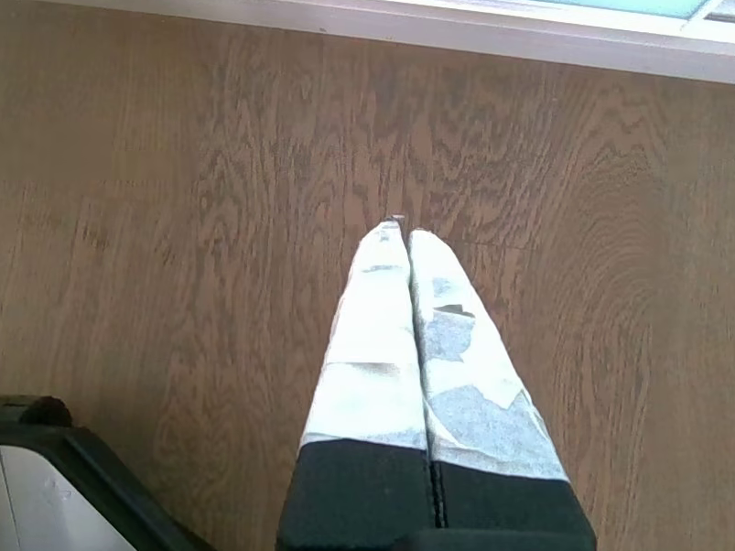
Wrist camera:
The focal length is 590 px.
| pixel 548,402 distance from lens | 66.0 cm |
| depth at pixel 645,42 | 65.5 cm |
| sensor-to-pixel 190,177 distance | 67.8 cm |
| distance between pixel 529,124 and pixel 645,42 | 14.8 cm |
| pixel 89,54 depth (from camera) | 69.0 cm |
